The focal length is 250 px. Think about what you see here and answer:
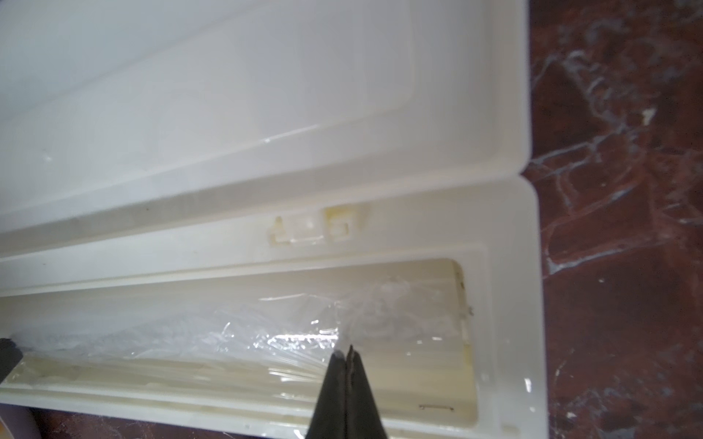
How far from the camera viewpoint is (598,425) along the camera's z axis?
0.15 m

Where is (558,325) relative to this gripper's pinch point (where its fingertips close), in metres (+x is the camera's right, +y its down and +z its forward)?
(0.121, 0.004, 0.043)

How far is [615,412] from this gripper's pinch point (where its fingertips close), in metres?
0.17

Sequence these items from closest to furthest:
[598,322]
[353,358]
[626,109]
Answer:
[353,358], [626,109], [598,322]

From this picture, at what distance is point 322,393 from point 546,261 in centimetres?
13.3

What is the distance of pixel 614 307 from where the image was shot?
0.13 m

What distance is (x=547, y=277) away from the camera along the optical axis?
0.14 m

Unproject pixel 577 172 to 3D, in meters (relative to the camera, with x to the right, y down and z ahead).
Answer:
(0.115, -0.022, 0.121)

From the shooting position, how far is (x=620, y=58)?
0.354ft

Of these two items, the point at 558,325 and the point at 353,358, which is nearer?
the point at 353,358

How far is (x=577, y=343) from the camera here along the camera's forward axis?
138 mm

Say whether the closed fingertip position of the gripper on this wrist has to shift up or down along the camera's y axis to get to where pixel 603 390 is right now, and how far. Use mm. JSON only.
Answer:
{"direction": "down", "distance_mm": 40}

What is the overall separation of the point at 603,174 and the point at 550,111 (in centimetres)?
3.8

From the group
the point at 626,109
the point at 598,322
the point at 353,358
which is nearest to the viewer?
the point at 353,358

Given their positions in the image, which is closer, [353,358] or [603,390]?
[353,358]

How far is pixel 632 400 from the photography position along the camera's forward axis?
0.14 m

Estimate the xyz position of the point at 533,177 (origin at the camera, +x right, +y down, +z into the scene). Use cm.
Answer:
(9.7, -2.0, 12.6)

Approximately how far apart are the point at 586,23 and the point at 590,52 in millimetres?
12

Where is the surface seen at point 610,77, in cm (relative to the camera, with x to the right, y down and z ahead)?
(12.0, -6.0, 11.0)

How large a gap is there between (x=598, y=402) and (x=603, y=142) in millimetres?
138

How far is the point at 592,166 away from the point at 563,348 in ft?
0.31

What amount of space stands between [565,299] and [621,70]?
0.346 feet

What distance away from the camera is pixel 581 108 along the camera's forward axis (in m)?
0.12

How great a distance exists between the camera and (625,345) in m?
0.13

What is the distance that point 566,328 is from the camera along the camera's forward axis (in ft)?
0.45
